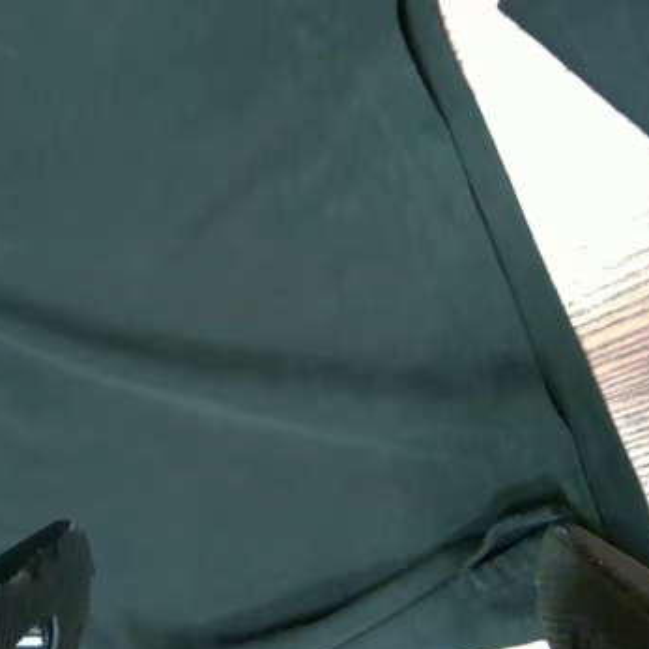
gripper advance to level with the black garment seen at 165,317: 18.8 cm
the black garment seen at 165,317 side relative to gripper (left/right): left
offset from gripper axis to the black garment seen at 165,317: 7.0 cm left, 3.9 cm down
